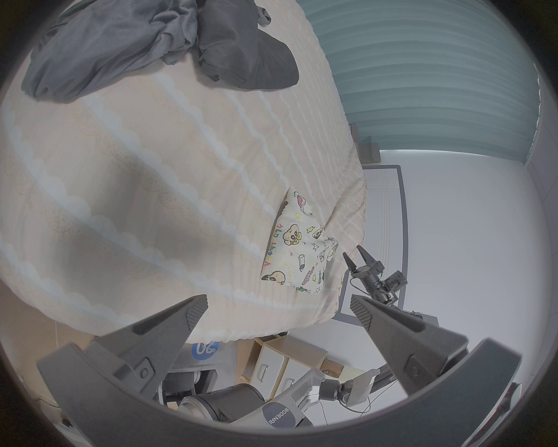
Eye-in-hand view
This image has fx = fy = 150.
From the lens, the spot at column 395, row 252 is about 94.3 centimeters away.
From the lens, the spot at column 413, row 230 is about 94.2 centimeters away.
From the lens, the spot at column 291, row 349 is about 80.9 centimeters away.
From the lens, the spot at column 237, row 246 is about 21.6 centimeters away.
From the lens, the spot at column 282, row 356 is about 72.5 centimeters away.
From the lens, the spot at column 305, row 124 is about 38.2 centimeters away.
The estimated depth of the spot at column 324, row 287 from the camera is 59.9 centimeters.
